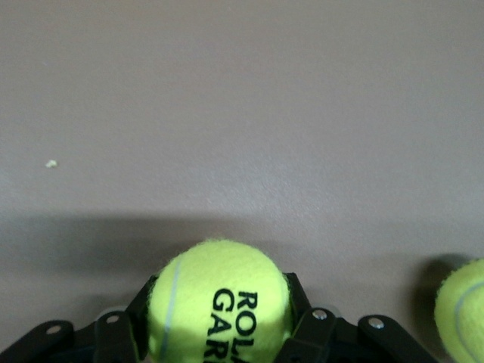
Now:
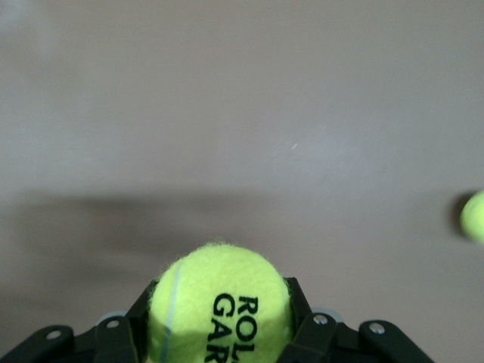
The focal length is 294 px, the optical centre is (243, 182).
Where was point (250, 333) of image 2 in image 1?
moved
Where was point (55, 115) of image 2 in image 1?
out of view
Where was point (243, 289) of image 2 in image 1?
moved
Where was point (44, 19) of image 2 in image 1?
out of view
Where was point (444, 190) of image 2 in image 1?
[390, 267]
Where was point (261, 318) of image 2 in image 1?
moved
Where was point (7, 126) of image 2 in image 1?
out of view
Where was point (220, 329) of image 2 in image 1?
moved
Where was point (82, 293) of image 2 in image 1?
out of view
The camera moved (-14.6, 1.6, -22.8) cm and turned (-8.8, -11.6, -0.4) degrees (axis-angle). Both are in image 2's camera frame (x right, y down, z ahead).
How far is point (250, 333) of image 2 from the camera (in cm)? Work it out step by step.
Same point in image 1: it moved, so can't triangulate
Depth ≈ 11.0 cm
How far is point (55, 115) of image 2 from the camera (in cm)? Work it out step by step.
Same point in image 1: out of view, so can't triangulate
Depth ≈ 43.6 cm
